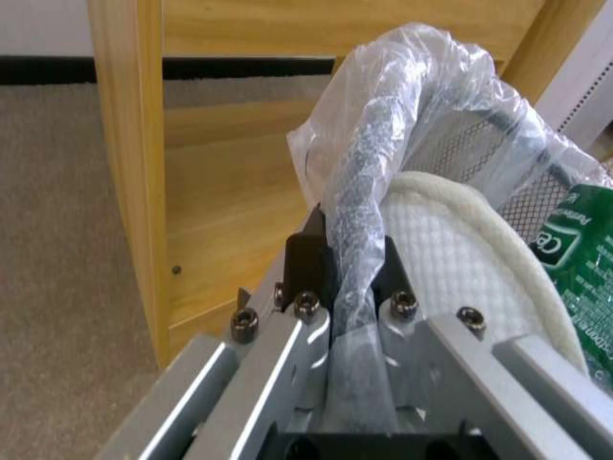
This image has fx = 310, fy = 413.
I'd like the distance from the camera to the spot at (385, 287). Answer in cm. 10.8 centimetres
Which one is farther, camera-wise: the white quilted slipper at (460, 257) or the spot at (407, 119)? The white quilted slipper at (460, 257)
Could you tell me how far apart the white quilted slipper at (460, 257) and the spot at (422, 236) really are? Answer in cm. 2.3 centimetres
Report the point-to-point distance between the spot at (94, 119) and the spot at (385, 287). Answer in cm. 81.3 centimetres
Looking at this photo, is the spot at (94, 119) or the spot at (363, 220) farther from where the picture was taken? The spot at (94, 119)
